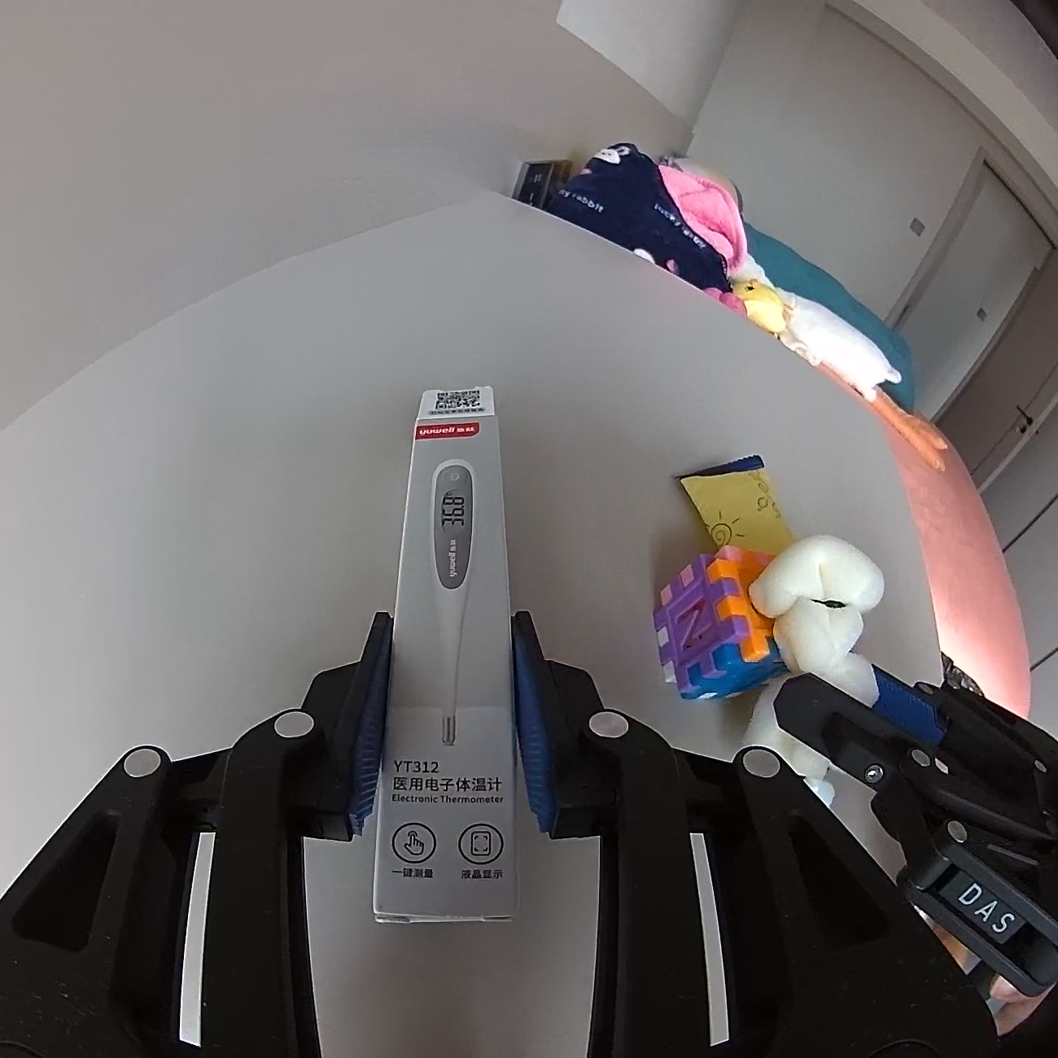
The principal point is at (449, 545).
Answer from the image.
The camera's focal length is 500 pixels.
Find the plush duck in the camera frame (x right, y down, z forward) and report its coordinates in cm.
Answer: [125.5, -61.2, 121.2]
